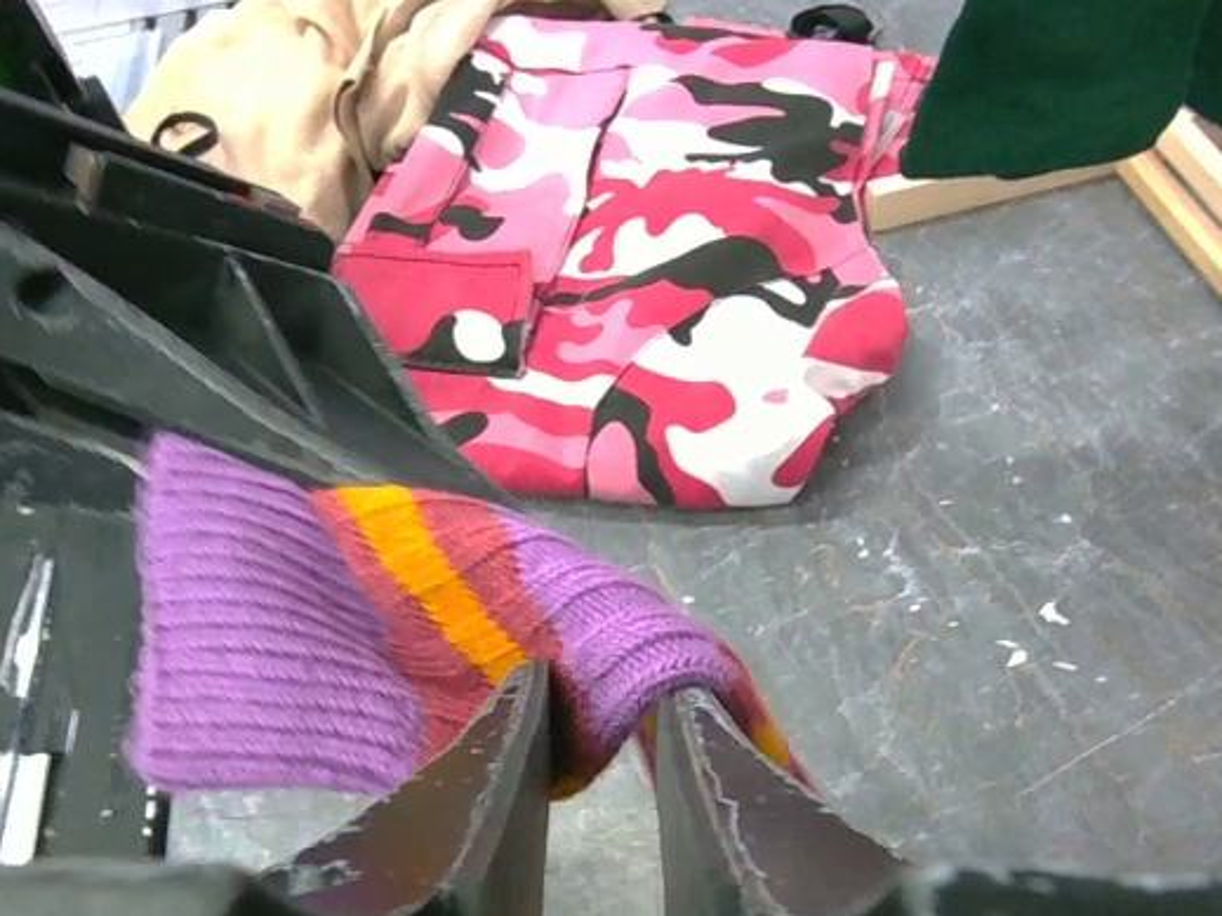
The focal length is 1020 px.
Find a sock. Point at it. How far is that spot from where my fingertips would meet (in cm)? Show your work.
Where the fingertips would meet: at (603, 683), depth: about 15.0 cm
Sock: at (352, 606), depth: about 15.3 cm
Forward = object depth - fingertip depth = 15.3 - 15.0 = 0.3 cm
Right of the fingertips: about -3.8 cm
Down from the fingertips: about -1.1 cm
Total distance = sqrt(forward^2 + right^2 + down^2) = sqrt(0.3^2 + (-3.8)^2 + (-1.1)^2) = 4.0 cm
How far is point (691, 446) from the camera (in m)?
0.414
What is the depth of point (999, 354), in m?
0.466
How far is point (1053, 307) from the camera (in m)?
0.478
